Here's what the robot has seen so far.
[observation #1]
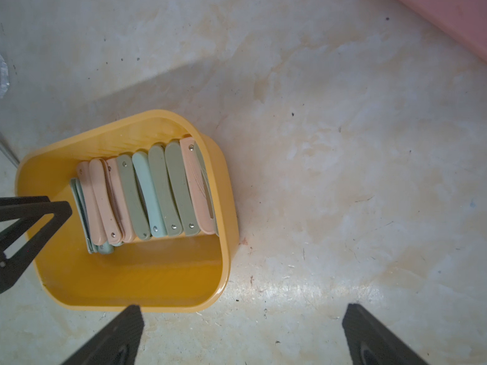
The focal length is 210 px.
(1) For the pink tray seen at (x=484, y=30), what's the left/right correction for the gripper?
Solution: 0.160 m right.
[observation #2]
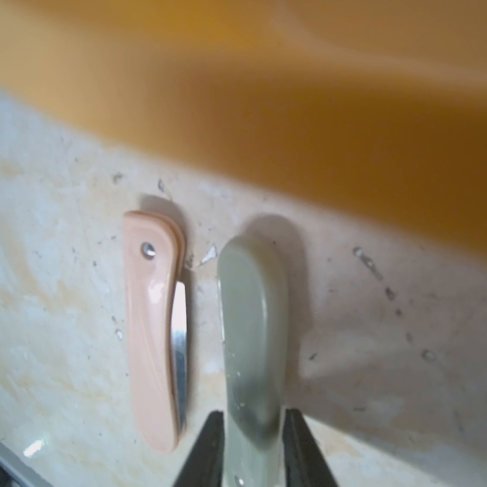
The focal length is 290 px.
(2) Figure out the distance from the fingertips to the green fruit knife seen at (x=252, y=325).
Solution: 0.029 m.
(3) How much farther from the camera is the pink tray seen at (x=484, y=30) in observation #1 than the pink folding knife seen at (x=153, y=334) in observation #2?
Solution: 0.037 m.
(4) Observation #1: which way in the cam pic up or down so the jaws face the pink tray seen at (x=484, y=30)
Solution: Up.
